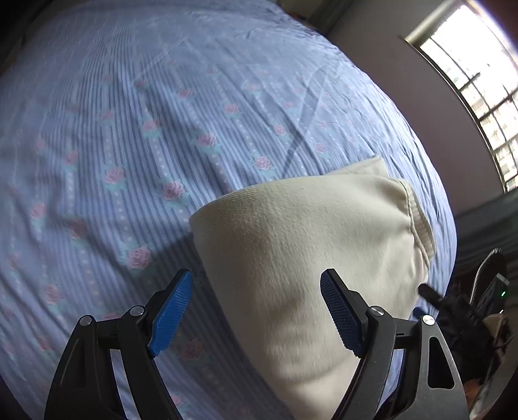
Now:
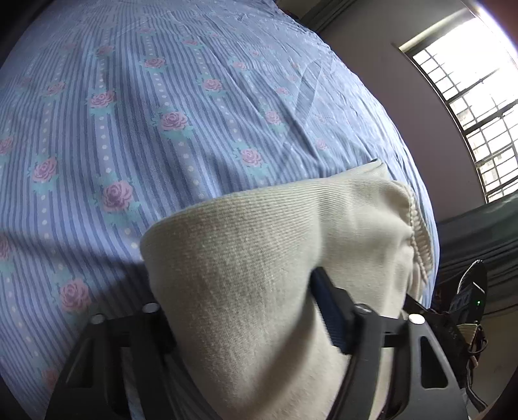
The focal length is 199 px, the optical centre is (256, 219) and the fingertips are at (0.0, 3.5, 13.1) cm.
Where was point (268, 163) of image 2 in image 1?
[276, 166]
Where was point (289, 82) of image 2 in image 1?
[294, 95]
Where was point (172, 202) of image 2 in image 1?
[210, 194]
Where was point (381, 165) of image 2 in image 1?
[378, 160]
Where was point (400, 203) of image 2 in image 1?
[397, 196]
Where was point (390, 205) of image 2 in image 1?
[387, 198]
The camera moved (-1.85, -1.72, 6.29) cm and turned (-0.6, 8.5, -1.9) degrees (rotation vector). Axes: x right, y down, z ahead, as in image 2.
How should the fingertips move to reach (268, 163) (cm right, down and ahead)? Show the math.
Same point in image 1: (276, 166)
Lens distortion: small
Corrected for the turn = (276, 166) rotated by (0.6, -8.5, 1.9) degrees = (248, 164)
Disparity in x = 248 − 268 = -20 px
Pixels from centre = 248 − 256 = -8 px
Depth = (focal length × move right − pixels from centre × move ahead) / disparity = (199 × (-1.85) − (-8) × 6.29) / (-20) = (-368.15 − (-50.32)) / (-20) = -317.83 / (-20) = 15.9 cm
Right of the camera = (x − centre x) × depth / focal length = (268 − 256) × 15.9 / 199 = 1.0 cm
Down from the camera = (y − centre y) × depth / focal length = (163 − 219) × 15.9 / 199 = -4.5 cm
Offset = (right, down, depth) − fingertips = (1.0, -4.5, 15.9) − (0.0, 3.5, 13.1) = (1.0, -8.0, 2.8) cm
Between the fingers? no
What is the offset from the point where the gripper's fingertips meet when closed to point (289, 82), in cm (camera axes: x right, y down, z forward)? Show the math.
Same point in image 1: (294, 95)
Lens distortion: too large to triangulate
Depth ≈ 23.7 cm
Right of the camera ≈ 4.8 cm
Down from the camera ≈ -20.1 cm
Offset = (right, down, depth) − fingertips = (4.8, -20.1, 23.7) − (0.0, 3.5, 13.1) = (4.8, -23.6, 10.6) cm
Between the fingers? no
